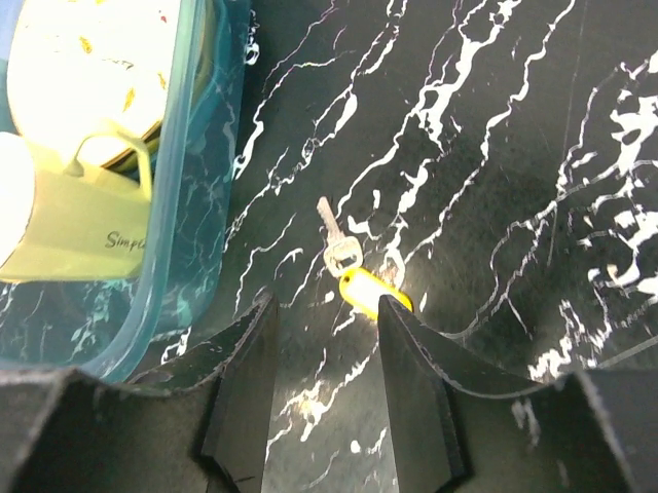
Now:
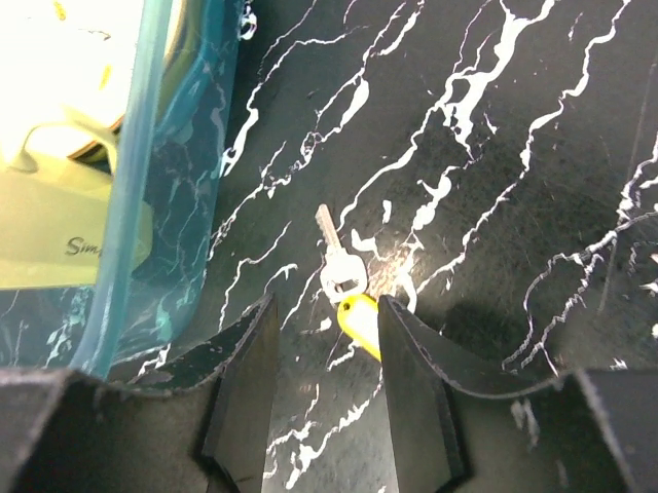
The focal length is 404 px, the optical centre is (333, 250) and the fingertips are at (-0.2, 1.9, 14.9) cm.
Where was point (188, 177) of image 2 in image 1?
[204, 181]
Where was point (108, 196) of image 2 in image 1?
[148, 196]
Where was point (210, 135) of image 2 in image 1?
[222, 145]
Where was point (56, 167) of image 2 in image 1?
[93, 174]
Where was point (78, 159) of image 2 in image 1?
[110, 168]
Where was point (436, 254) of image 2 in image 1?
[419, 230]
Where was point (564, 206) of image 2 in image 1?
[517, 185]
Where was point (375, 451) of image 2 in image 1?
[376, 399]
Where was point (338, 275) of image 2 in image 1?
[338, 254]
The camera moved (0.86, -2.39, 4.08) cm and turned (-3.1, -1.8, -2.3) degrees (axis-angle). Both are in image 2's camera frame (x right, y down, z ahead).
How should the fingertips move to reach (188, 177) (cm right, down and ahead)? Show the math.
Same point in image 1: (204, 181)
Lens distortion: small
With the camera's turn undone = (204, 181) rotated by (3.1, 1.8, 2.3) degrees = (220, 154)
Shift in x = 220 - 188 = 32 px
Pixels from centre = 220 - 333 = -113 px
Depth = (focal length × move right - pixels from centre × move ahead) / shift = (404 × 0.86 - (-113) × 4.08) / 32 = (347.44 - (-461.04)) / 32 = 808.48 / 32 = 25.3 cm
Right of the camera = (x - centre x) × depth / focal length = (188 - 333) × 25.3 / 404 = -9.1 cm
Down from the camera = (y - centre y) × depth / focal length = (177 - 250) × 25.3 / 404 = -4.6 cm
From the fingertips = (right, down, depth) - fingertips = (-9.1, -4.6, 25.3) - (-0.2, 1.9, 14.9) = (-8.9, -6.5, 10.4) cm
Would closing now pinch that exact spot? no
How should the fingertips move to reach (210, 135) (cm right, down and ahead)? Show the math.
Same point in image 1: (222, 145)
Lens distortion: small
With the camera's turn undone = (222, 145) rotated by (3.1, 1.8, 2.3) degrees = (239, 118)
Shift in x = 239 - 210 = 29 px
Pixels from centre = 239 - 333 = -94 px
Depth = (focal length × move right - pixels from centre × move ahead) / shift = (404 × 0.86 - (-94) × 4.08) / 29 = (347.44 - (-383.52)) / 29 = 730.96 / 29 = 25.2 cm
Right of the camera = (x - centre x) × depth / focal length = (210 - 333) × 25.2 / 404 = -7.7 cm
Down from the camera = (y - centre y) × depth / focal length = (135 - 250) × 25.2 / 404 = -7.2 cm
From the fingertips = (right, down, depth) - fingertips = (-7.7, -7.2, 25.2) - (-0.2, 1.9, 14.9) = (-7.5, -9.1, 10.3) cm
Would closing now pinch that exact spot? no
